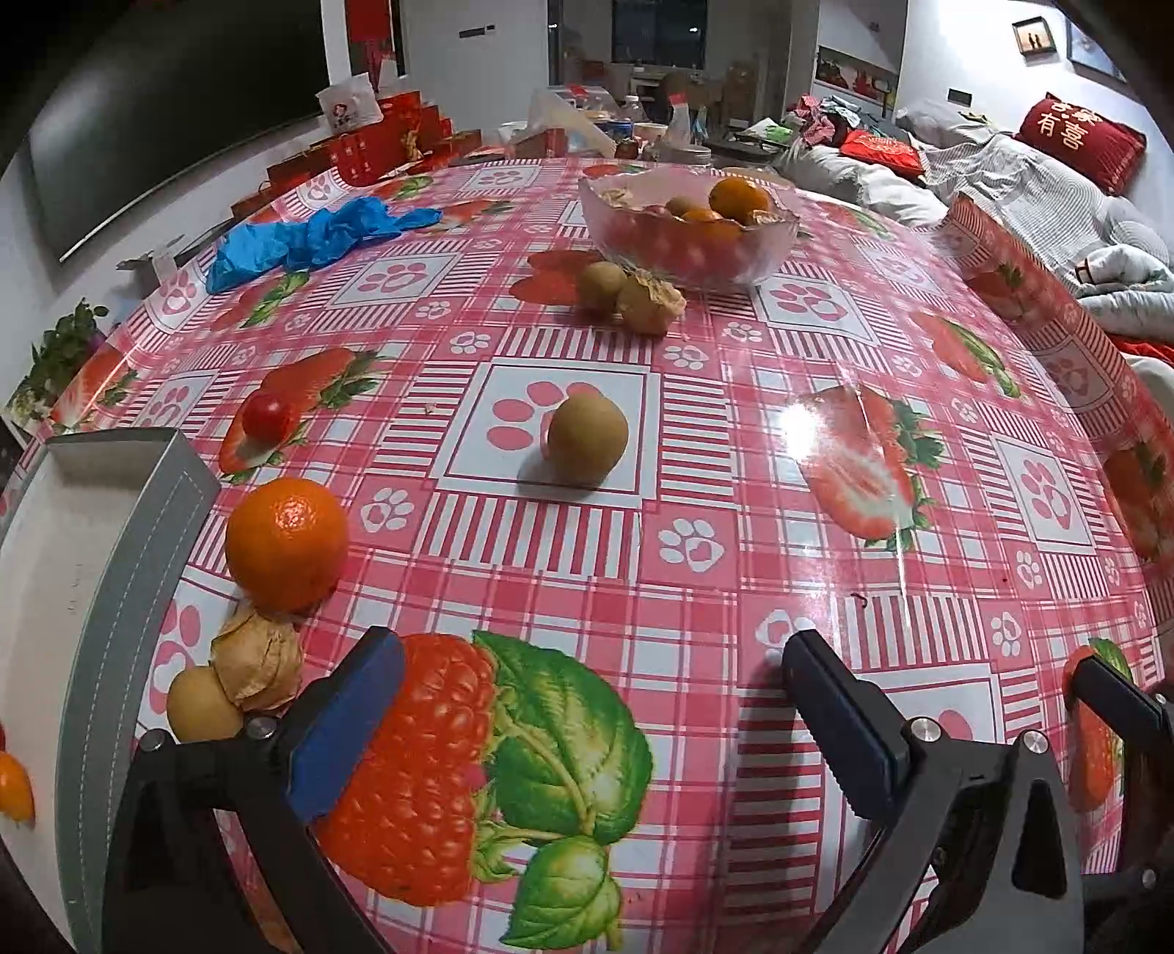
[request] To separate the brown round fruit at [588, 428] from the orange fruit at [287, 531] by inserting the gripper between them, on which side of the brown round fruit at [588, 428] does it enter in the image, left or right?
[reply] left
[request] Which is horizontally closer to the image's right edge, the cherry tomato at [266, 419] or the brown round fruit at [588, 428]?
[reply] the brown round fruit
